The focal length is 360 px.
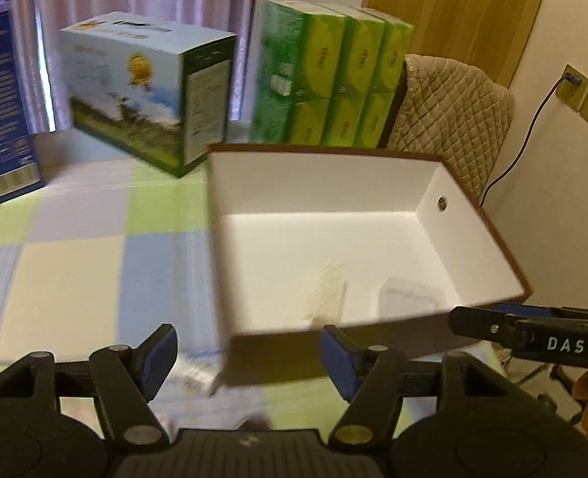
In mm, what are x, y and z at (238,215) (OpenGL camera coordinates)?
(-77, 33, -494)

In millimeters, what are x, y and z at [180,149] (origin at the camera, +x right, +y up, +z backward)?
(-160, 129, -487)

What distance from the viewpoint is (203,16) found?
116.6cm

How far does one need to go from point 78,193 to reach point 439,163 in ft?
1.77

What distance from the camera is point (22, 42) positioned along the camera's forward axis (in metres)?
0.93

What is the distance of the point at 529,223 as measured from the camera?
81.1cm

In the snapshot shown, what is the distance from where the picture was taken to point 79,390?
0.08m

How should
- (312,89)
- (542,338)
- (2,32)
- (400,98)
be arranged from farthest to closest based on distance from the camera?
1. (400,98)
2. (312,89)
3. (2,32)
4. (542,338)

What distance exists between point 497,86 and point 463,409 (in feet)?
3.03

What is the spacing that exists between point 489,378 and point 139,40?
50.8 centimetres

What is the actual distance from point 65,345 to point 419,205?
0.54m

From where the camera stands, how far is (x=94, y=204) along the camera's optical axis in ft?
1.49

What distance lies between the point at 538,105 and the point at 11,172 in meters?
1.12

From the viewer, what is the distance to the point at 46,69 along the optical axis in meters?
1.05

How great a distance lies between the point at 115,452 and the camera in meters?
0.05

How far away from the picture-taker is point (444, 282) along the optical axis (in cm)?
49.1

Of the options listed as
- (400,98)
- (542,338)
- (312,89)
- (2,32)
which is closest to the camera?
(542,338)

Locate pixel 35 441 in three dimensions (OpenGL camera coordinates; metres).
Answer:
(-0.046, -0.037, -0.045)

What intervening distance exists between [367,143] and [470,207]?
27.0cm

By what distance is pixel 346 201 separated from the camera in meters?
0.53

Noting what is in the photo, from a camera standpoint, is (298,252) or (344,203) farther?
(344,203)

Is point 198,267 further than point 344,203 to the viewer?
No

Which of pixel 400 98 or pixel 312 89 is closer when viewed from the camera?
pixel 312 89
